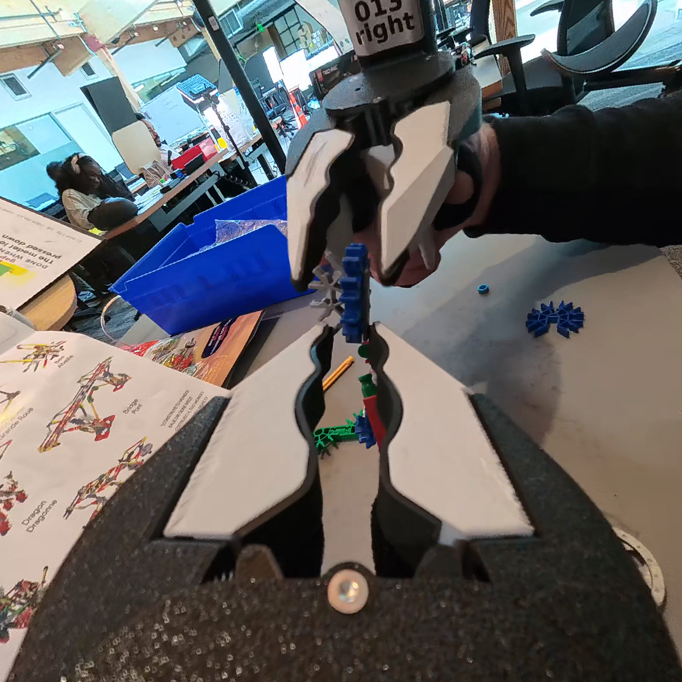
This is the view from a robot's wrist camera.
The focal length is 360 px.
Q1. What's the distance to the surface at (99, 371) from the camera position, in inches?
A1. The camera is 8.2 inches from the surface at (99, 371).

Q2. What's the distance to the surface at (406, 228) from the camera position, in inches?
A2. The camera is 5.3 inches from the surface at (406, 228).

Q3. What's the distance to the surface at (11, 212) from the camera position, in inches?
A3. The camera is 12.2 inches from the surface at (11, 212).

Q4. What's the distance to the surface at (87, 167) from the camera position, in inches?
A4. The camera is 100.1 inches from the surface at (87, 167).

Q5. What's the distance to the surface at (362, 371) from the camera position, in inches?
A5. The camera is 12.5 inches from the surface at (362, 371).

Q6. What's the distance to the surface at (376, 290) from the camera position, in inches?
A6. The camera is 16.1 inches from the surface at (376, 290).

